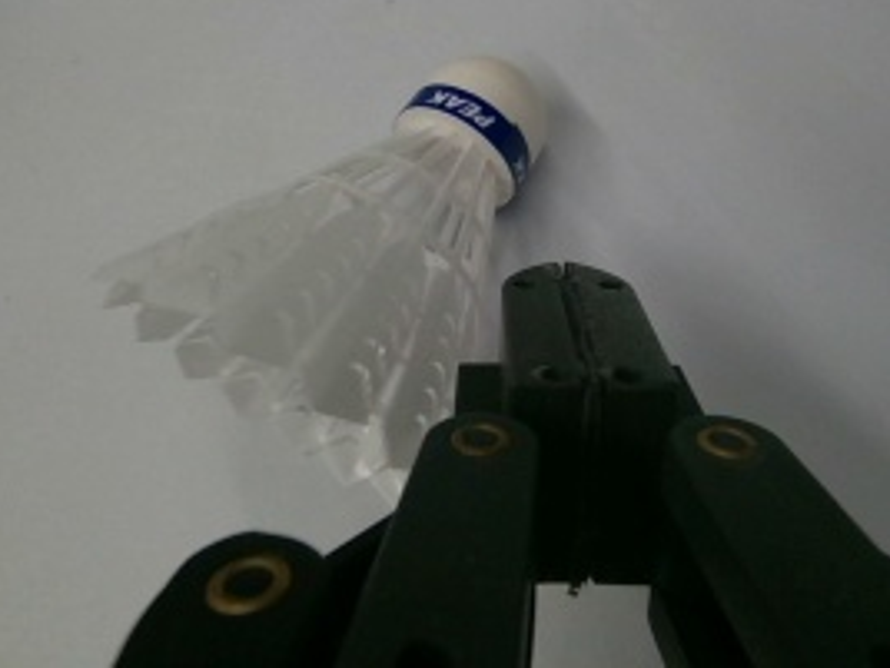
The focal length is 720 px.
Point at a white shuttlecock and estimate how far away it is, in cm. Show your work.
Pixel: (310, 294)
Edges: (235, 401), (462, 61)
Size in pixels = sqrt((462 - 235)**2 + (401 - 61)**2) = 409 px
True size ~ 8.0 cm
Distance = focal length * true size / size in pixels = 720 * 8.0 / 409 = 14.1 cm
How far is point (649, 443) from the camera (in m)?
0.078
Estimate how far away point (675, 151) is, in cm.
13.8
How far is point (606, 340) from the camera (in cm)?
8.5
